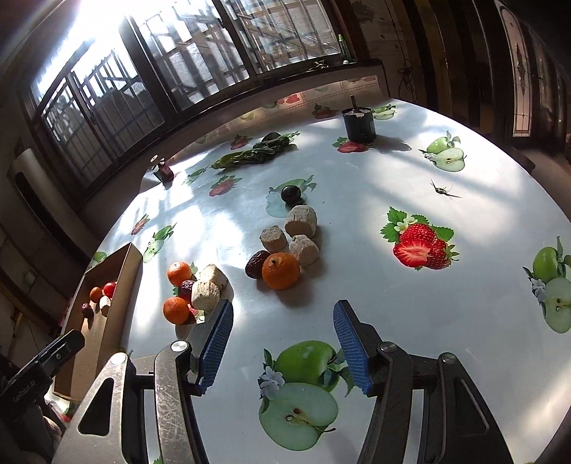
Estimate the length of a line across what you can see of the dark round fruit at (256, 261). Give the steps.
True size ≈ 3.0 cm
Endpoints: (251, 277), (261, 250)
Apparent size = √((261 − 251)² + (277 − 250)²) = 29 px
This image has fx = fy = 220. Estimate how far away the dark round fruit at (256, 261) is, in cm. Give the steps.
Distance from the camera = focal length × true size / apparent size = 220 × 3.0 / 29 = 22.8 cm
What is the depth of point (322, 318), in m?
0.18
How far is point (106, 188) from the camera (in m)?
1.34
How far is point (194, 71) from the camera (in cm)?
98.6
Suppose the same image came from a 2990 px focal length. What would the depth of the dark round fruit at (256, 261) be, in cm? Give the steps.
Distance from the camera = focal length × true size / apparent size = 2990 × 3.0 / 29 = 309.3 cm
